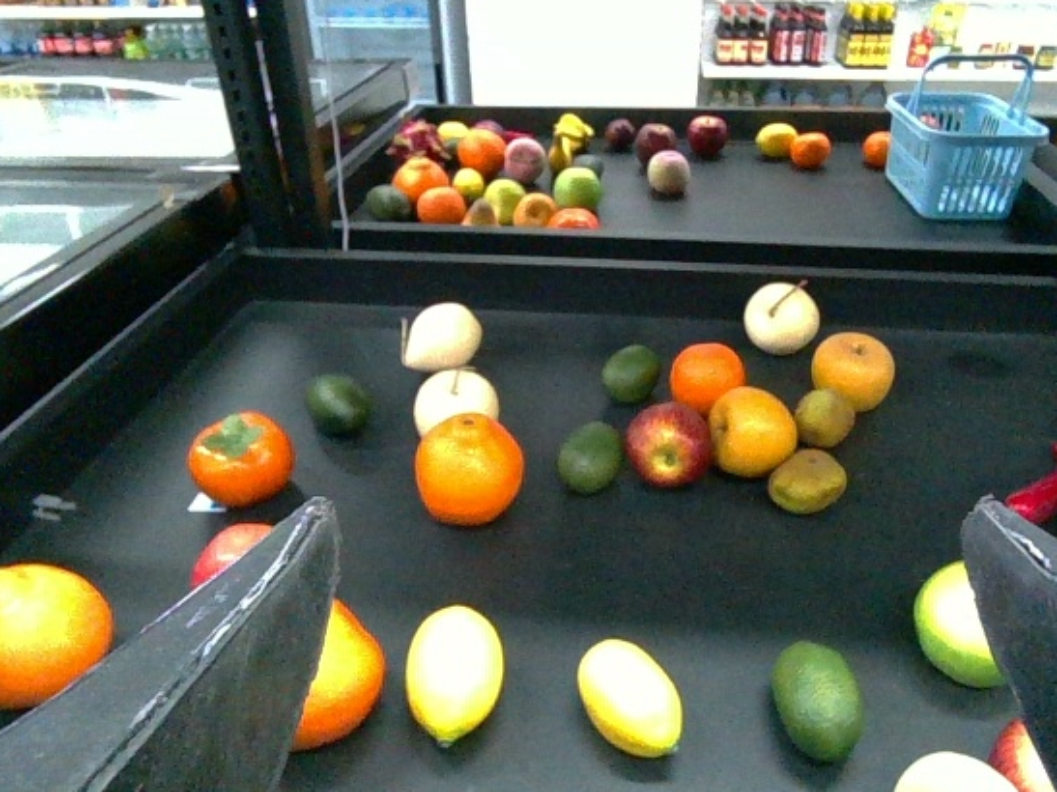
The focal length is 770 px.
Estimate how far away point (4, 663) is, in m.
0.500
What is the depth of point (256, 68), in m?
0.985
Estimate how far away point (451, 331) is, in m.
0.909
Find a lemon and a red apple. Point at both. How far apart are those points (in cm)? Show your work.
Lemon: pixel (455, 671), depth: about 51.2 cm
Red apple: pixel (669, 445), depth: about 72.7 cm
Difference in the image plane: about 21.0 cm
Depth difference = 72.7 - 51.2 = 21.5 cm
Straight-line distance = sqrt(difference in the image plane^2 + depth difference^2) = sqrt(21.0^2 + 21.5^2) = 30.1 cm
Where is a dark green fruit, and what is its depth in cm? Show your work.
Position in the image: (814, 698)
Opposite edges: (780, 719), (858, 685)
Apparent span = sqrt((858 - 780)^2 + (719 - 685)^2) = 85 px
Actual span: about 5.7 cm
Distance = focal length * actual span / apparent span = 770 * 5.7 / 85 = 51.6 cm
